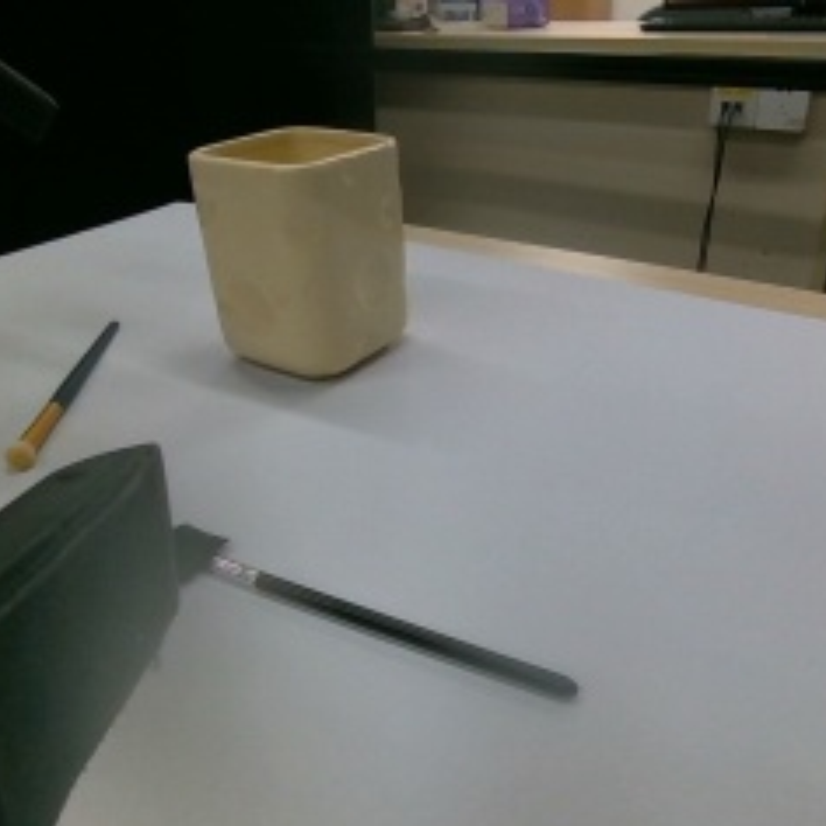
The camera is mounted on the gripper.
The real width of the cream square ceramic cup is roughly 9.8 centimetres.
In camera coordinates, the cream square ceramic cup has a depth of 33.6 centimetres.
